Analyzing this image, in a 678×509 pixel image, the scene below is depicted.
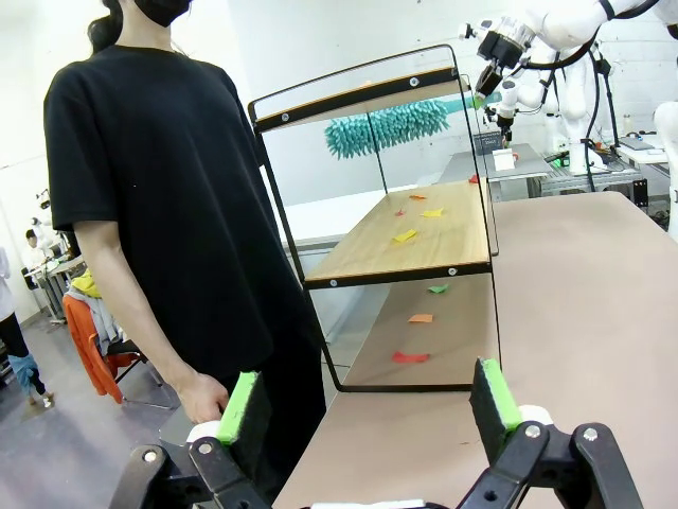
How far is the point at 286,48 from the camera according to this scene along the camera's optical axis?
230.4 centimetres

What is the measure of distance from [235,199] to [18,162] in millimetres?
5957

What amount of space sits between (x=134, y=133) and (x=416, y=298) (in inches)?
20.72

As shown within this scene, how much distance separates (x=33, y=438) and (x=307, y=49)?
3.48m

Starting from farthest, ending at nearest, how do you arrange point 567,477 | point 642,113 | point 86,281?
point 642,113
point 86,281
point 567,477

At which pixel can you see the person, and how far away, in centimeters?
(160, 190), 51.4 centimeters

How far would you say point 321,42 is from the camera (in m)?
2.90

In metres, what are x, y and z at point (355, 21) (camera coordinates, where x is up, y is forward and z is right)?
(2.328, 3.243, 0.147)

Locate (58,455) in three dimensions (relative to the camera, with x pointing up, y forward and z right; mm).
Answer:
(-1170, 1641, -1696)

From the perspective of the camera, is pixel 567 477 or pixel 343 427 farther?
pixel 343 427

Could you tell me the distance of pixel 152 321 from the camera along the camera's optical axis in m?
0.51

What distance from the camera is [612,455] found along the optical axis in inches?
2.80

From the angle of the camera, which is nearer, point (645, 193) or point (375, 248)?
point (375, 248)

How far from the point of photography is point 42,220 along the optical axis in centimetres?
413.6

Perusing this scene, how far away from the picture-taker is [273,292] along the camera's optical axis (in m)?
0.72

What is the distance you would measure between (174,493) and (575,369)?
440mm

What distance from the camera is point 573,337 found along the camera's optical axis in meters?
0.43

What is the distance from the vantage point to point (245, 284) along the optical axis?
0.62 metres
